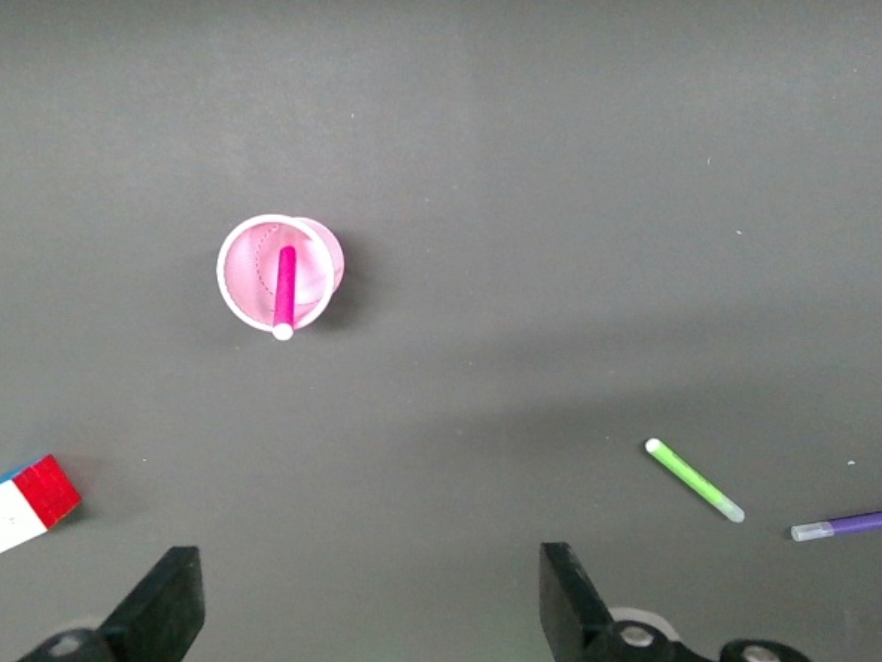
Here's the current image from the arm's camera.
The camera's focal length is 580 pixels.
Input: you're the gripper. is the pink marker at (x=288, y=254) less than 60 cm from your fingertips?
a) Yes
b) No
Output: a)
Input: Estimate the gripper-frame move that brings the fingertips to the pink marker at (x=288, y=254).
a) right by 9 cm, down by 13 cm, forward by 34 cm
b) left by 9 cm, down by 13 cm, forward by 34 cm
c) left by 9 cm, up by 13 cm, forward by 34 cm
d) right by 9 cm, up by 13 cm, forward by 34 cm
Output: c)
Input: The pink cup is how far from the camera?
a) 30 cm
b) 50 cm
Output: b)
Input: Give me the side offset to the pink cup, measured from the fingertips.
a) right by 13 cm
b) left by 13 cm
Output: b)
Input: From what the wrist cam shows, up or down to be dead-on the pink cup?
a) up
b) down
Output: a)
